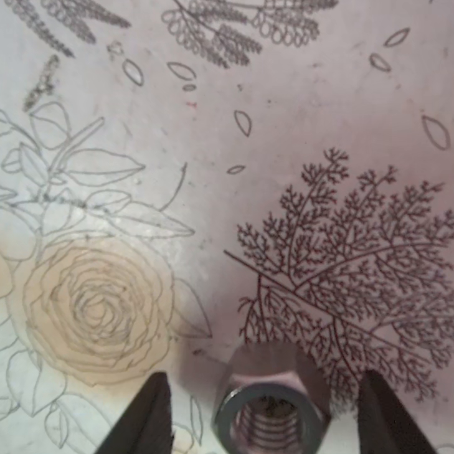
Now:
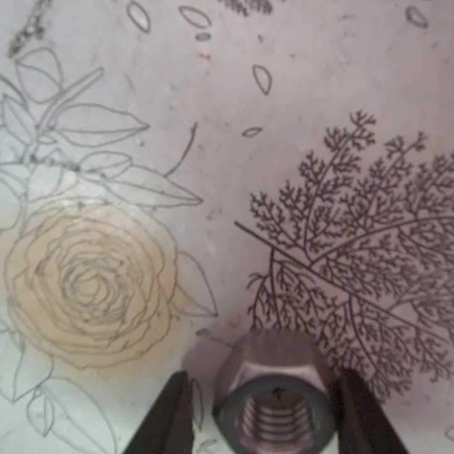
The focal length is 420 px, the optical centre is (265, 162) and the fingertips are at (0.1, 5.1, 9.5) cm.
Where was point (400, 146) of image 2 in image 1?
[372, 179]
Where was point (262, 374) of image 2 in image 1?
[251, 383]
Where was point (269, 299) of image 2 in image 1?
[258, 321]
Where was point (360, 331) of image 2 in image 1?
[345, 352]
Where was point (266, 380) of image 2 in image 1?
[254, 388]
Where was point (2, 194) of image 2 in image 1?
[20, 229]
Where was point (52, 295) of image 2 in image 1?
[65, 318]
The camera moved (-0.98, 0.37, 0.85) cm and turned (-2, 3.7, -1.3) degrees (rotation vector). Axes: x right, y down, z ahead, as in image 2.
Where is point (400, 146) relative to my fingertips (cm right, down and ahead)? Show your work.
Same point in image 1: (372, 179)
Lens distortion: small
Corrected for the turn = (372, 179) rotated by (2, -3.7, 1.3) degrees = (343, 166)
Parallax in x = 343 − 400 = -57 px
Pixels from centre = 343 − 265 = 78 px
Depth = (focal length × move right − pixels from centre × move ahead) / parallax = (420 × (-0.98) − 78 × 0.85) / (-57) = (-411.6 − 66.3) / (-57) = -477.9 / (-57) = 8.4 cm
Right of the camera = (x − centre x) × depth / focal length = (400 − 265) × 8.4 / 420 = 2.7 cm
Down from the camera = (y − centre y) × depth / focal length = (146 − 162) × 8.4 / 420 = -0.3 cm
From the fingertips = (right, down, depth) − fingertips = (2.7, -0.3, 8.4) − (0.1, 5.1, 9.5) = (2.6, -5.4, -1.1) cm
Between the fingers? no
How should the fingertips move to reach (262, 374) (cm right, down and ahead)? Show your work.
Same point in image 1: (251, 383)
Lens distortion: small
Corrected for the turn = (251, 383) rotated by (2, -3.7, 1.3) degrees = (219, 365)
Parallax in x = 219 − 262 = -43 px
Pixels from centre = 219 − 265 = -46 px
Depth = (focal length × move right − pixels from centre × move ahead) / parallax = (420 × (-0.98) − (-46) × 0.85) / (-43) = (-411.6 − (-39.1)) / (-43) = -372.5 / (-43) = 8.7 cm
Right of the camera ≈ -0.1 cm
Down from the camera ≈ 4.1 cm
From the fingertips = (right, down, depth) − fingertips = (-0.1, 4.1, 8.7) − (0.1, 5.1, 9.5) = (-0.2, -1.0, -0.8) cm
Between the fingers? maybe
